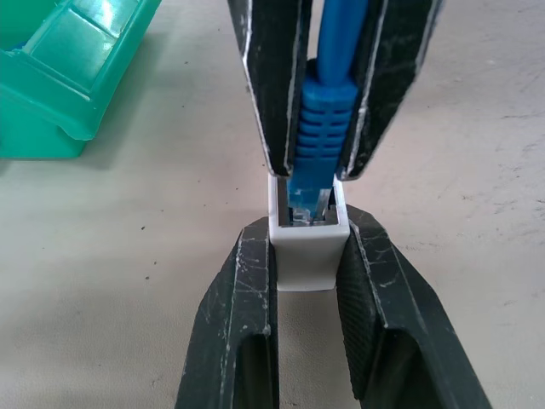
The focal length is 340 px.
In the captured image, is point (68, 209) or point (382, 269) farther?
point (68, 209)

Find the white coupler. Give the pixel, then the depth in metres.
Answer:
(306,256), 0.081 metres

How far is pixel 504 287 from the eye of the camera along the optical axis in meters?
0.093

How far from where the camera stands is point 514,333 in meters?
0.086

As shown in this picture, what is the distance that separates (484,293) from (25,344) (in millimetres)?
130

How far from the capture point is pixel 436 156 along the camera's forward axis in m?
0.122

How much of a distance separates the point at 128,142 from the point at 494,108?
0.473 ft

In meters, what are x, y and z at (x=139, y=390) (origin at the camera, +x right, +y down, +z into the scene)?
(-0.034, 0.047, 0.085)

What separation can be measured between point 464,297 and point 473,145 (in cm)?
6.0

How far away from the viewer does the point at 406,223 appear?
106 millimetres

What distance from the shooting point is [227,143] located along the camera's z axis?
129mm

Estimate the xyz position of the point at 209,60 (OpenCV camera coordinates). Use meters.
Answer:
(-0.030, -0.068, 0.159)

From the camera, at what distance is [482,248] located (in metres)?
0.101

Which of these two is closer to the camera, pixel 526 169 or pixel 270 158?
pixel 270 158

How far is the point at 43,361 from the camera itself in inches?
3.63

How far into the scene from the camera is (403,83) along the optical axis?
2.11 inches

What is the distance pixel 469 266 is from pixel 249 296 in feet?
0.231

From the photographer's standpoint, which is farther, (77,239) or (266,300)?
(77,239)
